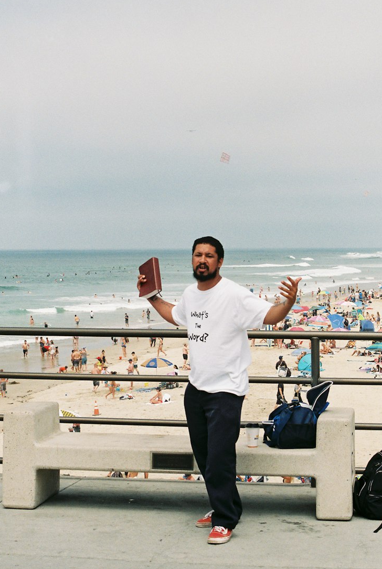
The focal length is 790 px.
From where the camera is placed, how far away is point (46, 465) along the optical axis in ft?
17.3

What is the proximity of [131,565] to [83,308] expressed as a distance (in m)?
62.8

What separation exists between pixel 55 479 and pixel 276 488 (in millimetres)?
1592

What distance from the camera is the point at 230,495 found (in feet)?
15.7

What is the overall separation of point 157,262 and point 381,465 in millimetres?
1944

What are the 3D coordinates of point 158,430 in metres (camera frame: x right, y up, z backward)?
(-0.78, -3.51, -19.16)

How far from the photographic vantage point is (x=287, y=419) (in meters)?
5.16

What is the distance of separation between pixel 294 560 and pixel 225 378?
107cm

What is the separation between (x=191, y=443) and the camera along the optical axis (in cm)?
499

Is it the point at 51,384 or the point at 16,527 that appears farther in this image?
the point at 51,384

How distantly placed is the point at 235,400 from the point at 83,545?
47.6 inches

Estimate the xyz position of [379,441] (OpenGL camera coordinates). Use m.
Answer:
(4.11, -3.43, -17.48)

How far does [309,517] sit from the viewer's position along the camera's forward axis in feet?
16.9

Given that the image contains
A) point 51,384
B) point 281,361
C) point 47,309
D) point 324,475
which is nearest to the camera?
point 324,475

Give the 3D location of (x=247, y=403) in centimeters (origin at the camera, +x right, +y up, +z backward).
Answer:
(154, -326, -2178)

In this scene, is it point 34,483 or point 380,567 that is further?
point 34,483

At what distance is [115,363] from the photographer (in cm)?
3345

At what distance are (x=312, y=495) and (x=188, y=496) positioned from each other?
0.88 metres

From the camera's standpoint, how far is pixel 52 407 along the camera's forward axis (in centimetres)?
560

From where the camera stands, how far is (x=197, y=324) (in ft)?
15.7

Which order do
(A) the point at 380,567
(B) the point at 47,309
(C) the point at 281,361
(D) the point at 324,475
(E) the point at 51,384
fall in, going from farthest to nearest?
(B) the point at 47,309, (E) the point at 51,384, (C) the point at 281,361, (D) the point at 324,475, (A) the point at 380,567

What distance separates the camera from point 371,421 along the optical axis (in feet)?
64.7
